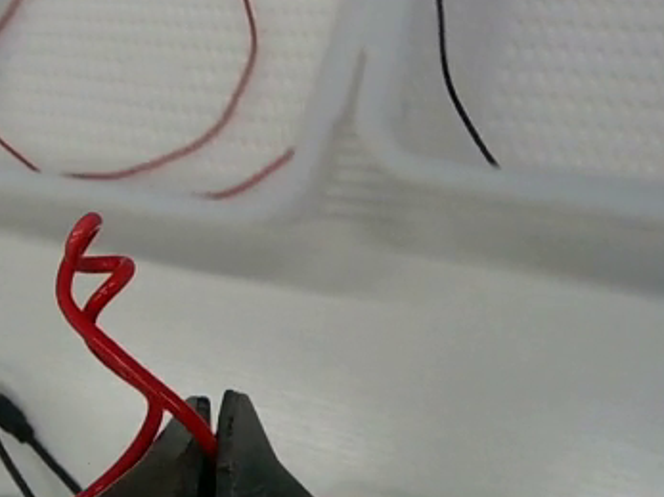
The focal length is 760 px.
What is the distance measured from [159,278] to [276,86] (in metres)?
0.144

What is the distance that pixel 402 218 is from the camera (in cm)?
45.3

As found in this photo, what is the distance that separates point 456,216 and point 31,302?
0.280 meters

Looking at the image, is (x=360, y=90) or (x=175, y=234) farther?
(x=175, y=234)

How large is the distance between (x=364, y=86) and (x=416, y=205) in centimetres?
10.5

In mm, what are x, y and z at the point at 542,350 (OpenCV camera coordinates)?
(110, 55, 411)

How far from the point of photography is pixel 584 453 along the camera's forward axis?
15.31 inches

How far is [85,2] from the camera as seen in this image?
1.829ft

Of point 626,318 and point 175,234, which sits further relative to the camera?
point 175,234

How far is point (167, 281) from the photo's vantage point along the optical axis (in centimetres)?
47.2

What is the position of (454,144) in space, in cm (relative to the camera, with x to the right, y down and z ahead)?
(7.0, -6.0, 45.7)

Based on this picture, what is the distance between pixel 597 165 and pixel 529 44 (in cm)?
8.7

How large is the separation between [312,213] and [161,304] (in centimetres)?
11.0

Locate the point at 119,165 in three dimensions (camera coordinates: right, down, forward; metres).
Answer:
(-0.143, -0.056, 0.504)

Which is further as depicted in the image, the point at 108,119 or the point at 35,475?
the point at 108,119

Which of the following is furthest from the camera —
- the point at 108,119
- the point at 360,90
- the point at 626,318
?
the point at 108,119

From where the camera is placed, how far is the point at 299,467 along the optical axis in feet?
1.361

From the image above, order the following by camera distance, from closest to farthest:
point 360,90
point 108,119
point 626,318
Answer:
point 360,90 → point 626,318 → point 108,119

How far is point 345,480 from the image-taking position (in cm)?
40.7

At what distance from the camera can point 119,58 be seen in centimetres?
53.4

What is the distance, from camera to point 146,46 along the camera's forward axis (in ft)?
1.745

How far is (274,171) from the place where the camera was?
0.475m

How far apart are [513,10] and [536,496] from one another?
28.2 centimetres
